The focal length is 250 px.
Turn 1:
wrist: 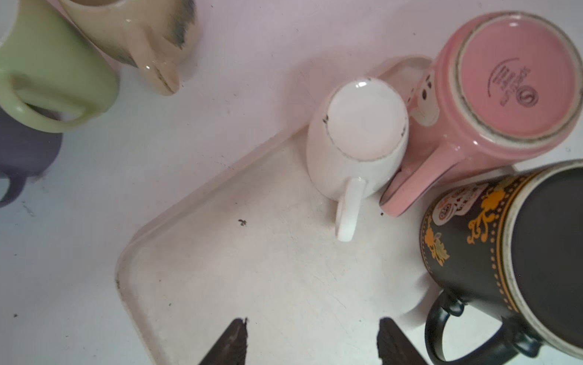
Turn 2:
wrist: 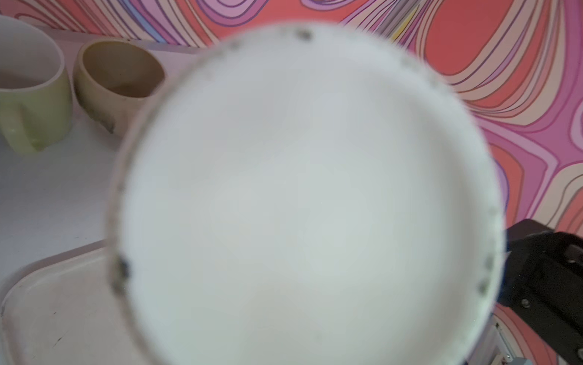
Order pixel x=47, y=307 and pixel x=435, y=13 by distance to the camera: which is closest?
pixel x=47, y=307
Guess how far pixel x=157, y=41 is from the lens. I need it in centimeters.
49.2
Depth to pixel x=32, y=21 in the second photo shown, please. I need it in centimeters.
39.7
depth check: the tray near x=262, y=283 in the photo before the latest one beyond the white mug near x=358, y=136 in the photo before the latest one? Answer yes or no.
Yes.
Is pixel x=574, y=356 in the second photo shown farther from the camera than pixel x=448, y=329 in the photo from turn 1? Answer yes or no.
No.
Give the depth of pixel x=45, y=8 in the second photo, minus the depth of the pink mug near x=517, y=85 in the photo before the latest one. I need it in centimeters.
25.4
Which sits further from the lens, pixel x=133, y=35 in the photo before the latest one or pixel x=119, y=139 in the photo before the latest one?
pixel x=119, y=139 in the photo before the latest one
